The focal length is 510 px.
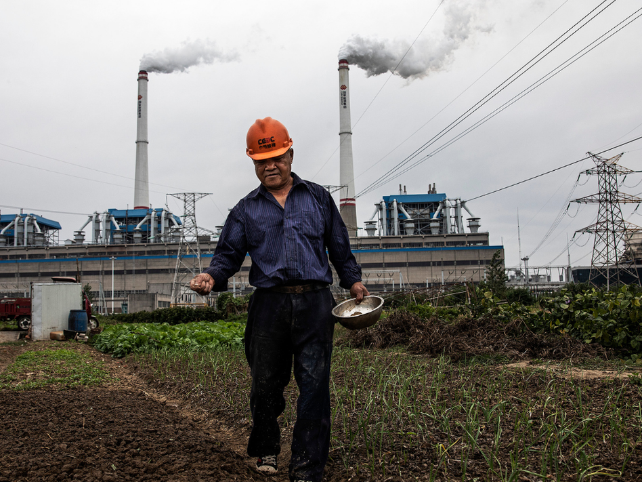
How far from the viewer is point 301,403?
2480 mm

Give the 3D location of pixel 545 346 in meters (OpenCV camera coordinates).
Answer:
(2.89, 1.36, 6.68)

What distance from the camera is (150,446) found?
9.29ft

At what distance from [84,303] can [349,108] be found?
144 ft

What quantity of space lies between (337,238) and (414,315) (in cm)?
642

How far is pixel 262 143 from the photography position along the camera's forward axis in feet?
8.90

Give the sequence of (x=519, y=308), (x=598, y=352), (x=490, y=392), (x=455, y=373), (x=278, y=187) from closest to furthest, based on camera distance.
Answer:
(x=278, y=187) < (x=490, y=392) < (x=455, y=373) < (x=598, y=352) < (x=519, y=308)

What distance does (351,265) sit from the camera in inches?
116

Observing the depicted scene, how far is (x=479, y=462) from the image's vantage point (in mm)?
2562

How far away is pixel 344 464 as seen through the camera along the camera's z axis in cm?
263

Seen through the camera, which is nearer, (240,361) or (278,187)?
(278,187)

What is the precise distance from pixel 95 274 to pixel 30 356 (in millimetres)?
58795

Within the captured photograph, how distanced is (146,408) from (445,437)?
7.88 ft

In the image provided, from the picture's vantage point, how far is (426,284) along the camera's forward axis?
5796 centimetres

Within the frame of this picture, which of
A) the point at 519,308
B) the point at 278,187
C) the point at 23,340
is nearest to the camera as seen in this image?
the point at 278,187

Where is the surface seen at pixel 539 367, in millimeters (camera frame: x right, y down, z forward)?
(2326, 1343, 5524)

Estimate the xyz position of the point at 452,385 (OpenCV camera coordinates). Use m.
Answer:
(1.13, 1.24, 4.45)

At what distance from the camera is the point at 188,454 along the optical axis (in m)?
2.70

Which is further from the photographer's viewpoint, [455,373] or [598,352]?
[598,352]

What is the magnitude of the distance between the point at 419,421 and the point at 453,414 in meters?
0.38

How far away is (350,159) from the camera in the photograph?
56520 mm

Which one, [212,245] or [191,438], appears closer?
[191,438]

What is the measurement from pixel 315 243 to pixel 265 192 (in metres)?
0.40
